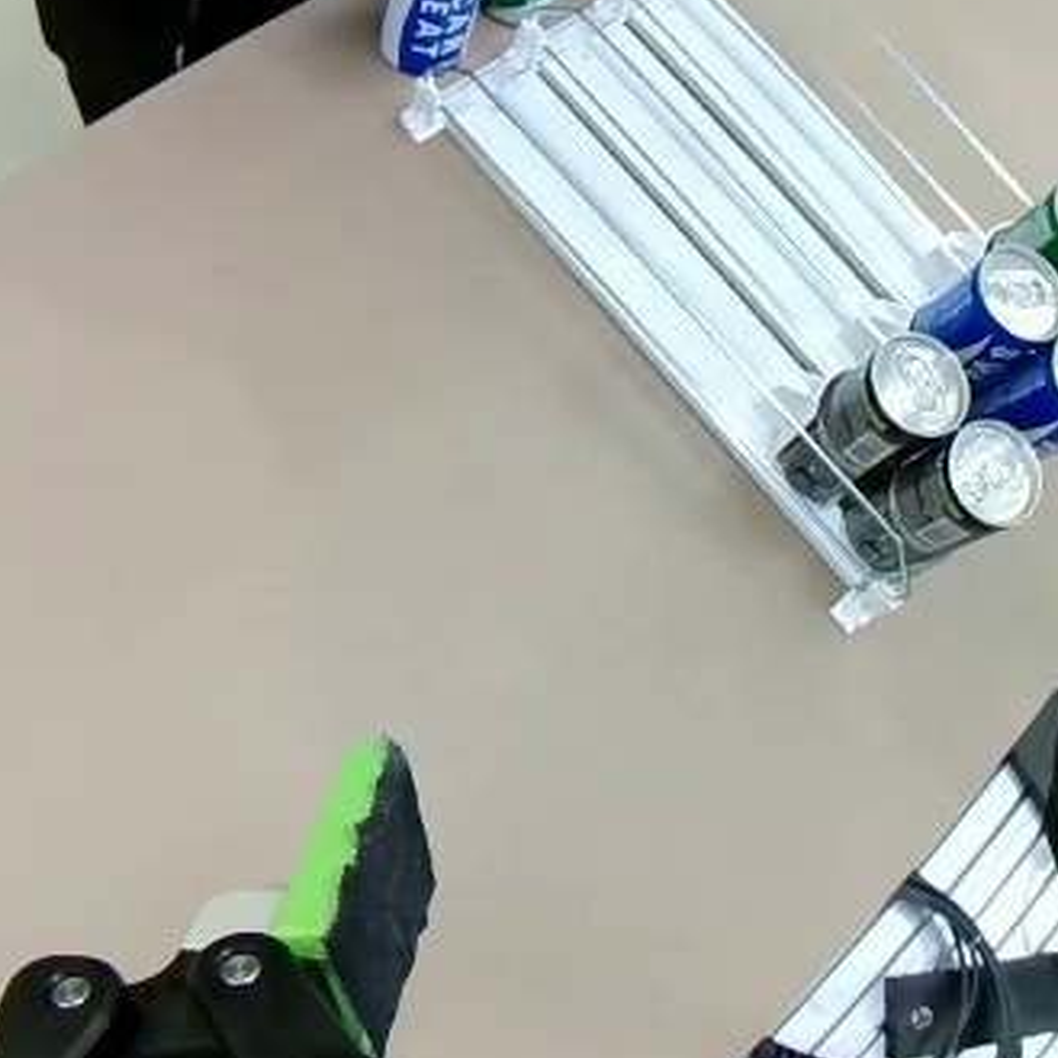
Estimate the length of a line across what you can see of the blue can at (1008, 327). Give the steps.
Real span ~ 5.2 cm
Endpoints: (964, 276), (1033, 356)
Span in the image = sqrt((1033 - 964)**2 + (356 - 276)**2) = 106 px
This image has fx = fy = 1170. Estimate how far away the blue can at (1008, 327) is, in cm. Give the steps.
Distance = focal length * real span / span in the image = 1170 * 5.2 / 106 = 57.4 cm
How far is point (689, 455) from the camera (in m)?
0.623
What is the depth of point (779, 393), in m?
0.642
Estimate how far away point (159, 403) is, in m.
0.545
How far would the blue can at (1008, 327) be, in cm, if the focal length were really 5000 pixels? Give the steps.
Distance = focal length * real span / span in the image = 5000 * 5.2 / 106 = 245.3 cm
